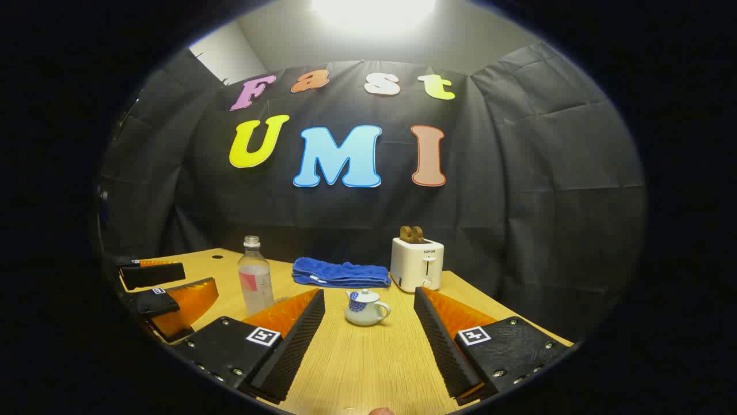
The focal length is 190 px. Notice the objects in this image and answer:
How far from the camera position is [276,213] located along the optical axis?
0.691 metres

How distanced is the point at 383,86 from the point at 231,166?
0.911m

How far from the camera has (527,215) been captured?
499 mm

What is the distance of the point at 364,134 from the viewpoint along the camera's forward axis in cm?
72.4

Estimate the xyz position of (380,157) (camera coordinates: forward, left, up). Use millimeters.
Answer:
(721, -45, 258)

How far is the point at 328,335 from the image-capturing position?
0.265 meters

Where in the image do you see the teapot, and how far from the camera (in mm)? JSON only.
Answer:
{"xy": [365, 308], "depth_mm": 313}

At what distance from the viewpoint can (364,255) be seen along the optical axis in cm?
71.5

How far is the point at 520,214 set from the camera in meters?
0.529

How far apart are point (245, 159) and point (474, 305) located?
3.387 ft

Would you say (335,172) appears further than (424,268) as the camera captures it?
Yes

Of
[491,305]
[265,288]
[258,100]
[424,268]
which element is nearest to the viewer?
[265,288]

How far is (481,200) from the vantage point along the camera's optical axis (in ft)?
2.254

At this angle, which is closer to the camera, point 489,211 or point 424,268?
point 424,268

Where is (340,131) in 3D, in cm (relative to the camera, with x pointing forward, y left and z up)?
(72.4, 12.5, 39.9)

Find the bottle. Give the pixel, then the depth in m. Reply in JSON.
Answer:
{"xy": [255, 276], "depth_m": 0.243}

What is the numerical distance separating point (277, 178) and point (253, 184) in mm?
120

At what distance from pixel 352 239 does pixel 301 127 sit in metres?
0.613

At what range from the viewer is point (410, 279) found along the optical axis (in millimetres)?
483
